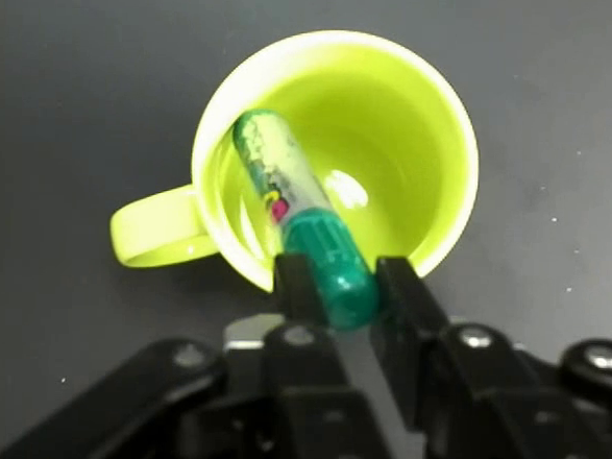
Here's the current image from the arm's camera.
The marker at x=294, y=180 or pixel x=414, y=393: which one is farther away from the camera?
marker at x=294, y=180
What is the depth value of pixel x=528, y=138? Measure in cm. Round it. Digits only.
34
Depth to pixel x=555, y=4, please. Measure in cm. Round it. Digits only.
34
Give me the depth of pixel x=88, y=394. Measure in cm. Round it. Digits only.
11
